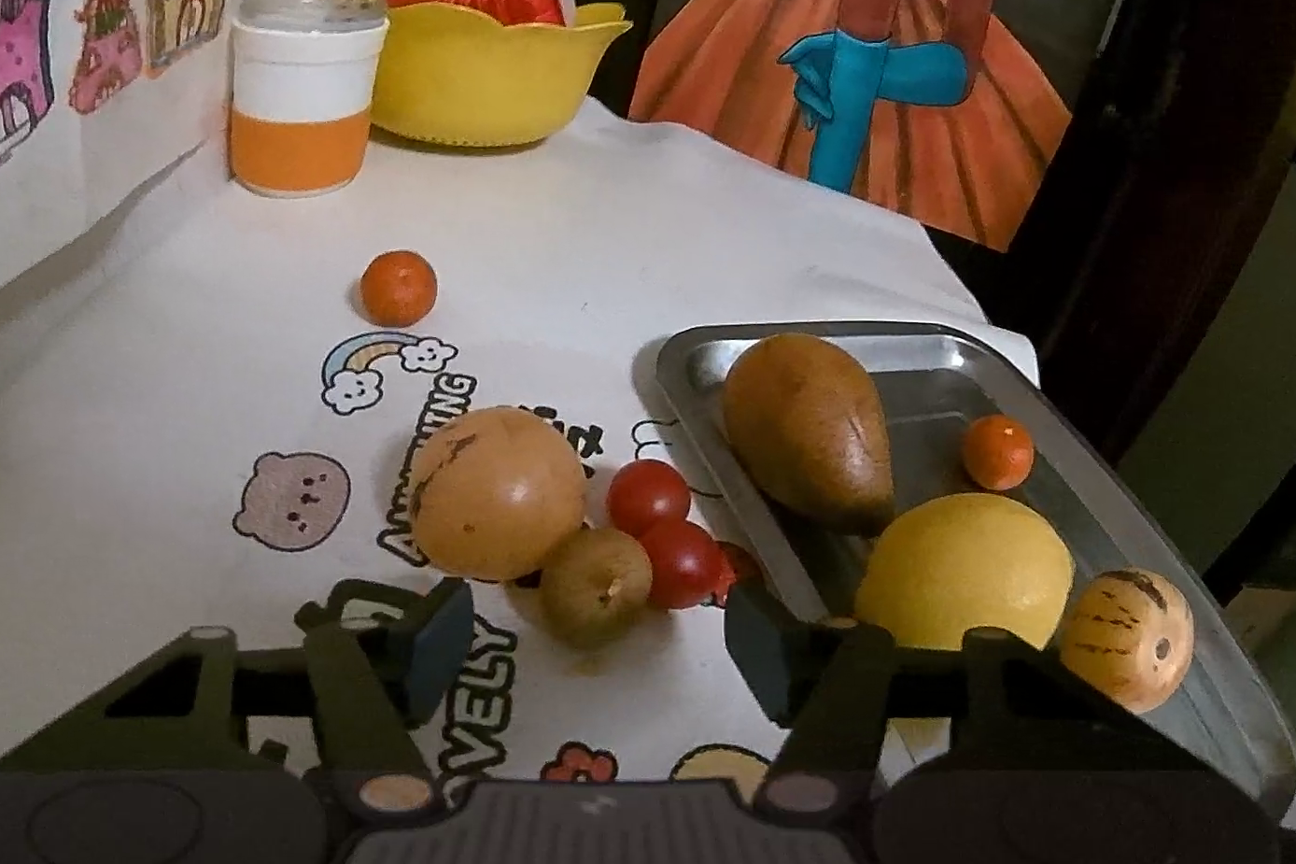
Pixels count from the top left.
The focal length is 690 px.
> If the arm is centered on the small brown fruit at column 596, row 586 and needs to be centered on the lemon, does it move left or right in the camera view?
right
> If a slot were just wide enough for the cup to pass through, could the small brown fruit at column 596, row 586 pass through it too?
yes
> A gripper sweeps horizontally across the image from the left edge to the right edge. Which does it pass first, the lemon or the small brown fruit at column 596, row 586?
the small brown fruit
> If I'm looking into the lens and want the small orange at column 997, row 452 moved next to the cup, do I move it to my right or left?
right
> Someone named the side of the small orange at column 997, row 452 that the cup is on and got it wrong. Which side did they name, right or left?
right
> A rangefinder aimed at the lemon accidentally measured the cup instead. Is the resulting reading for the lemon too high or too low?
too high
